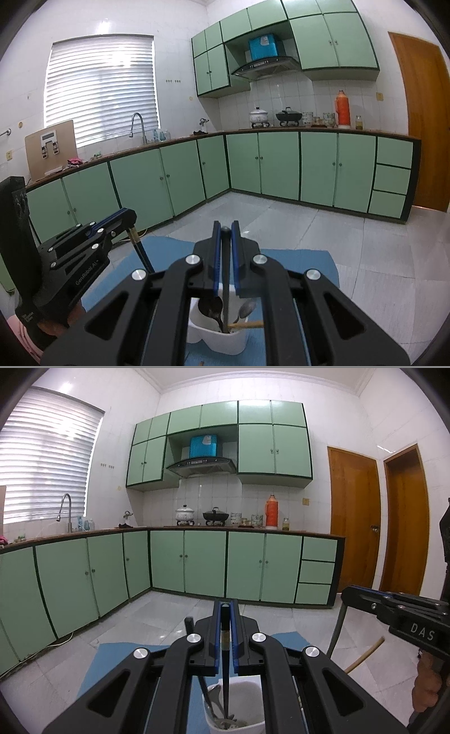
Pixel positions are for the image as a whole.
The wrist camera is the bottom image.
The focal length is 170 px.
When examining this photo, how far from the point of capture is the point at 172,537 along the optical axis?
180.3 cm

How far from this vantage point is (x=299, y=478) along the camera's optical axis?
59.49 inches

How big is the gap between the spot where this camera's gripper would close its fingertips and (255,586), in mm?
1619

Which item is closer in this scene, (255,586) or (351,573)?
(255,586)

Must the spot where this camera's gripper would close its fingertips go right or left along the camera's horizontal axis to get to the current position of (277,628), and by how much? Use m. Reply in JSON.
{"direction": "right", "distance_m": 0.436}

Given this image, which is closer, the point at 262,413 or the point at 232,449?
the point at 262,413

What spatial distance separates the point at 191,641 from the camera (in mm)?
75

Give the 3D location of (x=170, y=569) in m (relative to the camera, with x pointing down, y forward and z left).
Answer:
(0.110, 1.887, 0.622)

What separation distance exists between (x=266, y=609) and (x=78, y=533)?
5.988 ft

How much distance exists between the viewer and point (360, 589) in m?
0.118

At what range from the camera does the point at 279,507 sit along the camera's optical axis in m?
1.991

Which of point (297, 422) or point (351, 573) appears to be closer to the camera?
point (297, 422)

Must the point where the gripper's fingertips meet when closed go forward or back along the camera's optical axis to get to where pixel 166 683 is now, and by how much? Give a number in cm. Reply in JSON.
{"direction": "back", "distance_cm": 8.1}

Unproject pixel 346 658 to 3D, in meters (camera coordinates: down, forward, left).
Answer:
(0.695, 0.851, -0.856)

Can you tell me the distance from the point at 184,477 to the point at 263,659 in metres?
2.485

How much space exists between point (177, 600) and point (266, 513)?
1.293 m

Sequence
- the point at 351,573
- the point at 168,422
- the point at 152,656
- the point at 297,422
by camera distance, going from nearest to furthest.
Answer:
the point at 152,656, the point at 297,422, the point at 168,422, the point at 351,573

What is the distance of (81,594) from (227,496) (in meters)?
1.941

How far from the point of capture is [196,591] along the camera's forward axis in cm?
186.9

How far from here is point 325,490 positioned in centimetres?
180.7

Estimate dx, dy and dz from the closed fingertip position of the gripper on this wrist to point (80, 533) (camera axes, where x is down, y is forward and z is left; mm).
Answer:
(-235, 821, 1095)

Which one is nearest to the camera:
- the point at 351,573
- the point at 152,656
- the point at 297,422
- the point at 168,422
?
the point at 152,656

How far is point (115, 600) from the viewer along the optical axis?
1.366 m

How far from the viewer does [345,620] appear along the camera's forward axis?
133.2 cm

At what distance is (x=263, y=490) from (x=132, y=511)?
6.010ft

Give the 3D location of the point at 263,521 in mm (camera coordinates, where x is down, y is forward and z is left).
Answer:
(-385, 1683, -378)

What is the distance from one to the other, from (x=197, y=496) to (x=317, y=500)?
157.6cm
